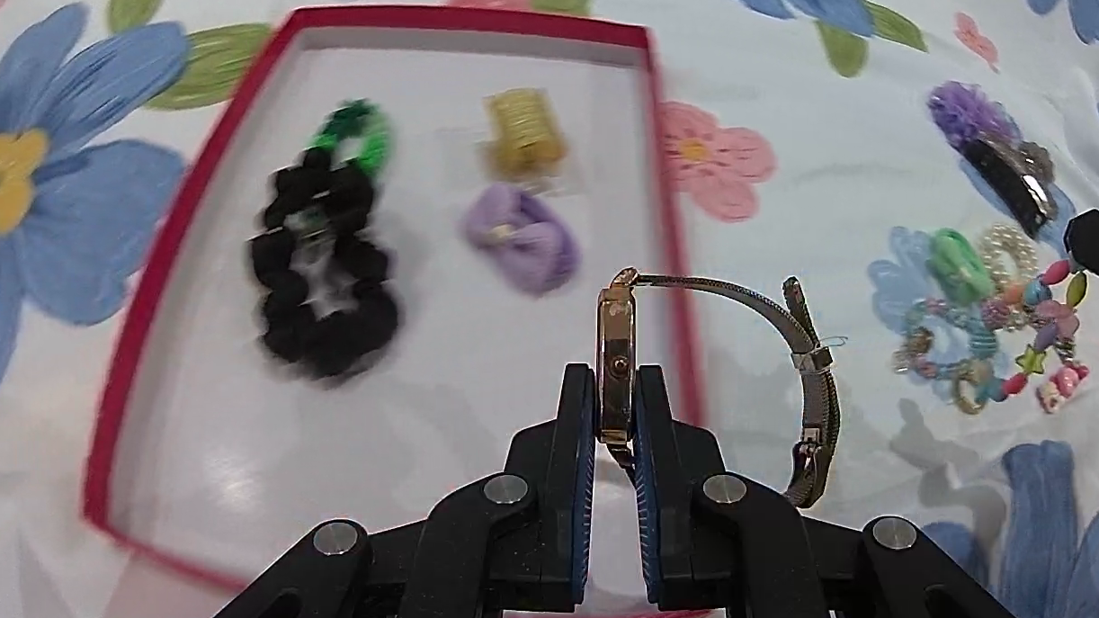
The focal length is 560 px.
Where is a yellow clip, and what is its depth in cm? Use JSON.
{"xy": [523, 129], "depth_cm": 23.6}
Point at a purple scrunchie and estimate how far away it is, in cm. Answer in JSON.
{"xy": [523, 235], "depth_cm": 21.9}
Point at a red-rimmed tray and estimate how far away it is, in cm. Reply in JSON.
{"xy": [659, 192], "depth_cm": 24.8}
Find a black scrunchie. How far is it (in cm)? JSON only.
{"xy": [321, 269], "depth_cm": 18.7}
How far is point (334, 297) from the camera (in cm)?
18.4
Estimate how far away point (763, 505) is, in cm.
7.4
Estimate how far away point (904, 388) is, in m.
0.233
